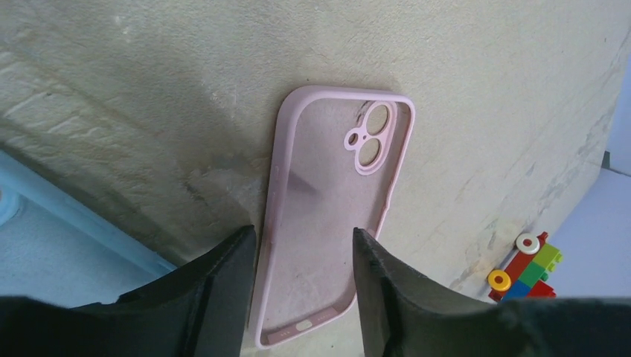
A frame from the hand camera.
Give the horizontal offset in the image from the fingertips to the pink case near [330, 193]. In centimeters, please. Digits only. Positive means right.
+1.3
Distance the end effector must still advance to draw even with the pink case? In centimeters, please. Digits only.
2.9
